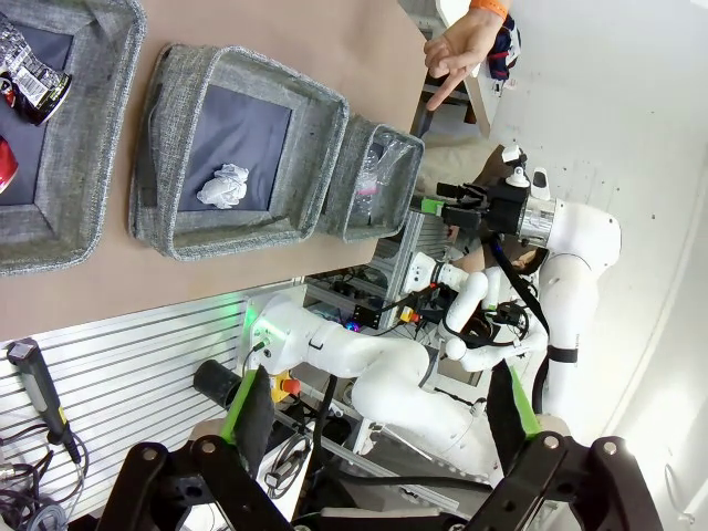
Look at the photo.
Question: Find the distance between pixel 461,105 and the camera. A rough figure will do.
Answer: About 309 centimeters.

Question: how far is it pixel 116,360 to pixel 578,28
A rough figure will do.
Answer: About 331 centimeters.

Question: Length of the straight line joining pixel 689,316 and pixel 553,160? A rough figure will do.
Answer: About 169 centimeters.

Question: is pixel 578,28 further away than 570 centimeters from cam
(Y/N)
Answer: N.

